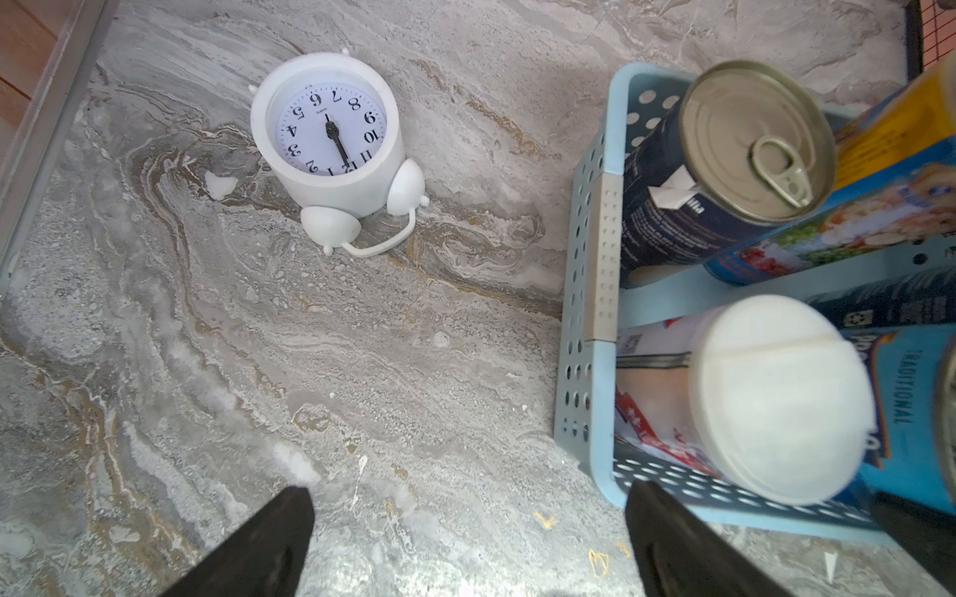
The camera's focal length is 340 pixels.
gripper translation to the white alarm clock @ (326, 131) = 9.0 cm left, 8.4 cm up and 17.2 cm forward
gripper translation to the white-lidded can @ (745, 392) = 9.2 cm right, 1.3 cm up and 2.5 cm forward
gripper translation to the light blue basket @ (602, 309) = 6.1 cm right, 1.7 cm up and 7.3 cm forward
